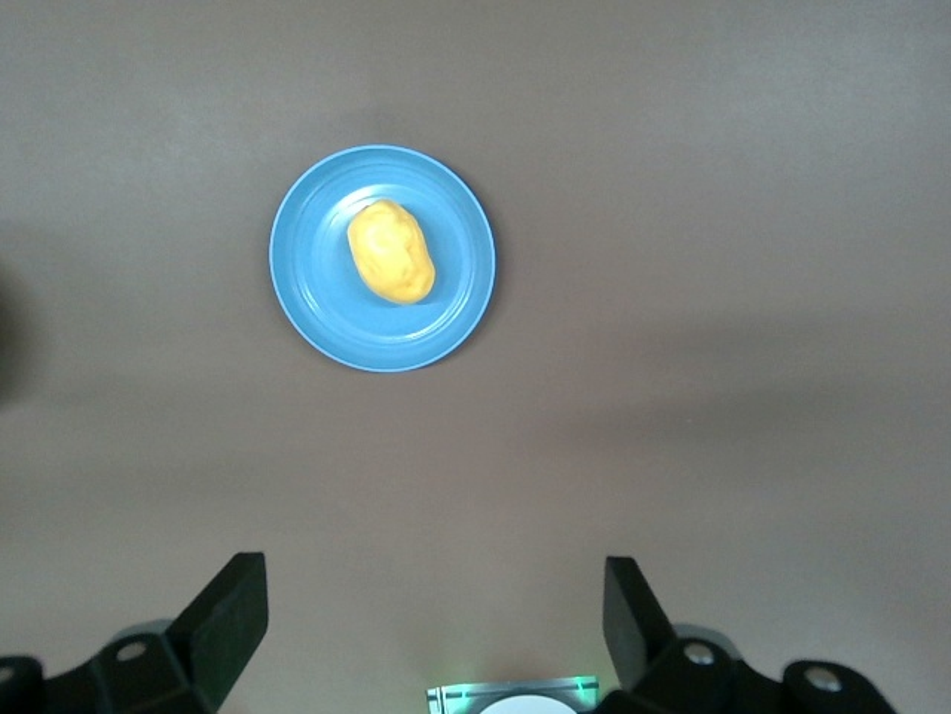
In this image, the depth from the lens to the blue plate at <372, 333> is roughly 54 centimetres.
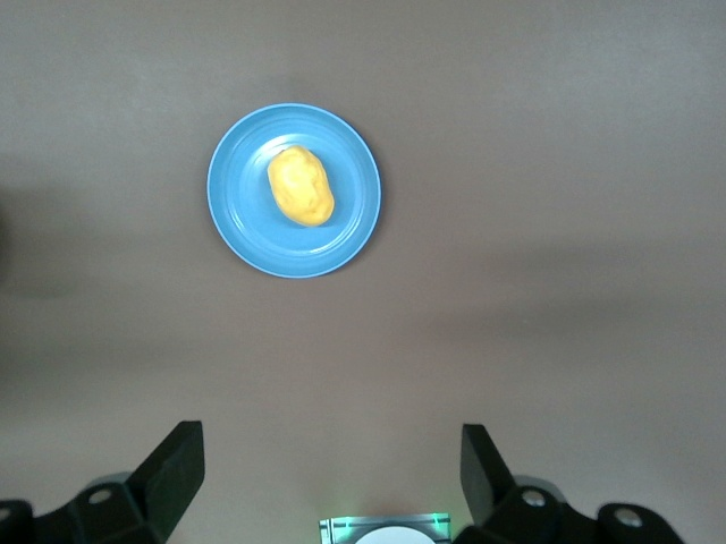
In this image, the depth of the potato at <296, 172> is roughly 47 centimetres.
